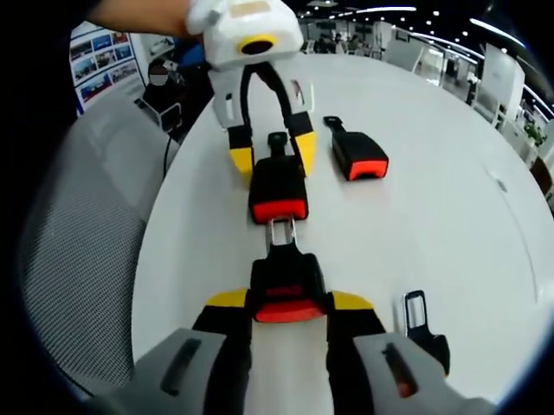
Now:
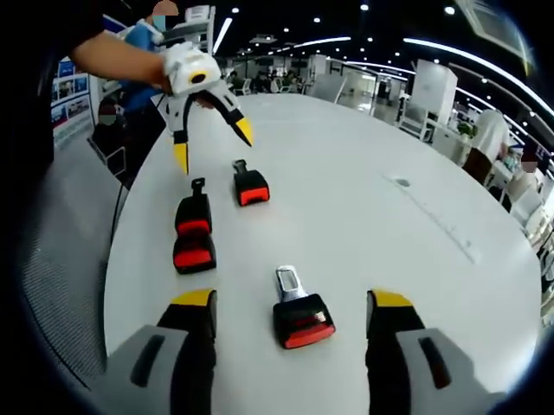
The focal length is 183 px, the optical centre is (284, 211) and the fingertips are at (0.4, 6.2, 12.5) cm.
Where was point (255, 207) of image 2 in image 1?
[366, 183]
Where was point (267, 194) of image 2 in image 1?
[383, 170]
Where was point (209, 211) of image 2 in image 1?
[304, 185]
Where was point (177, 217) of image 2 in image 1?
[253, 191]
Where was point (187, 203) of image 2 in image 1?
[267, 172]
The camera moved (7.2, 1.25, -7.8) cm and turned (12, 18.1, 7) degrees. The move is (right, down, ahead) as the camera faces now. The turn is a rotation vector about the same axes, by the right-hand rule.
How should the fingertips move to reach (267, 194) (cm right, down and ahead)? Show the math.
Match in image 1: (383, 170)
Lens distortion: too large to triangulate
Depth ≈ 28.8 cm
Right of the camera = (x − centre x) × depth ÷ focal length = (267 − 284) × 28.8 ÷ 183 = -2.7 cm
Down from the camera = (y − centre y) × depth ÷ focal length = (194 − 211) × 28.8 ÷ 183 = -2.7 cm
From the fingertips = (right, down, depth) − fingertips = (-2.7, -2.7, 28.8) − (0.4, 6.2, 12.5) = (-3.1, -8.9, 16.3) cm
Is that point where the fingertips would close? no
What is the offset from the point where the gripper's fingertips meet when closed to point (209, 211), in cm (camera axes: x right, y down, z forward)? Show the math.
Match in image 1: (304, 185)
Lens distortion: too large to triangulate
Depth ≈ 24.9 cm
Right of the camera ≈ -10.8 cm
Down from the camera ≈ 0.0 cm
From the fingertips = (right, down, depth) − fingertips = (-10.8, 0.0, 24.9) − (0.4, 6.2, 12.5) = (-11.2, -6.2, 12.4) cm
Is that point where the fingertips would close? no
